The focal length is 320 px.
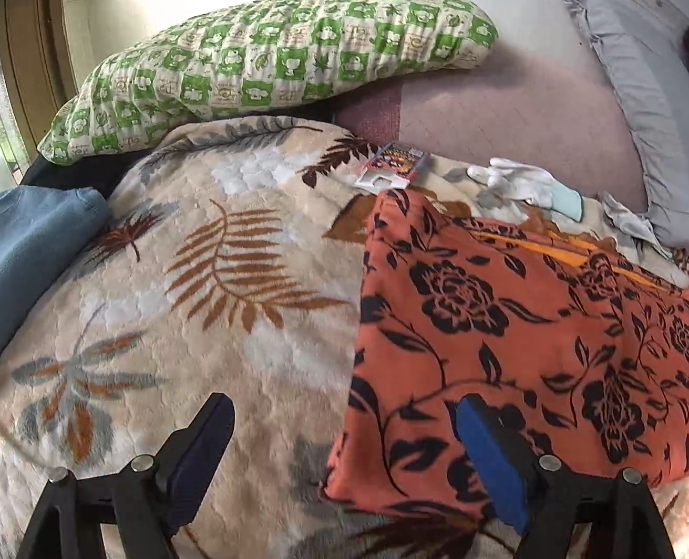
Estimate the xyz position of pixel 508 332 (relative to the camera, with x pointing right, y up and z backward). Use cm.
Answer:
(11.1, -3.4, -19.5)

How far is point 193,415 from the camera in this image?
6.85 inches

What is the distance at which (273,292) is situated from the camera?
24.7 centimetres

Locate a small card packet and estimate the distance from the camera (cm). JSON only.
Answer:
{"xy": [392, 165], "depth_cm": 37.1}

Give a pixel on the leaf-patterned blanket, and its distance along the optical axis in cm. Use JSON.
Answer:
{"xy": [218, 317], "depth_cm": 22.8}

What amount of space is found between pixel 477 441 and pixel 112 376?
0.776ft

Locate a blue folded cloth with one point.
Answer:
(3,286)

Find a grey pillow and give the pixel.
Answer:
(660, 123)

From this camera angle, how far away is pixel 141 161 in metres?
0.36

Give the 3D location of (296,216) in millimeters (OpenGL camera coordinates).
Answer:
(-48, 64, -316)

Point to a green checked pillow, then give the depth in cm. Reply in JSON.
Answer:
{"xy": [271, 60], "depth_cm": 31.3}

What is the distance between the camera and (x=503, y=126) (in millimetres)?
387

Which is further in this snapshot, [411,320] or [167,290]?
[167,290]

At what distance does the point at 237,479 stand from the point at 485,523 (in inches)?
5.92

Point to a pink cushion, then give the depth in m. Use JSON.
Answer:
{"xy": [513, 107], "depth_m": 0.377}

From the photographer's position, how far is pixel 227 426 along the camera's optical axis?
0.10 meters

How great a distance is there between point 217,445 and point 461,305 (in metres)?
0.17

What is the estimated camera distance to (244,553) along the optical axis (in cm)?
12.0

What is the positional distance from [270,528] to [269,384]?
92mm

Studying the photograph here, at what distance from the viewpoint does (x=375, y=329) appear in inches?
6.96

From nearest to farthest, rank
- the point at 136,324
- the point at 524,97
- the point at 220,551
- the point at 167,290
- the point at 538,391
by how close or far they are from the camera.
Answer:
the point at 220,551 → the point at 538,391 → the point at 136,324 → the point at 167,290 → the point at 524,97

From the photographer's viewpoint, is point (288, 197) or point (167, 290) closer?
point (167, 290)

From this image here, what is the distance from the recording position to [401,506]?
0.404ft
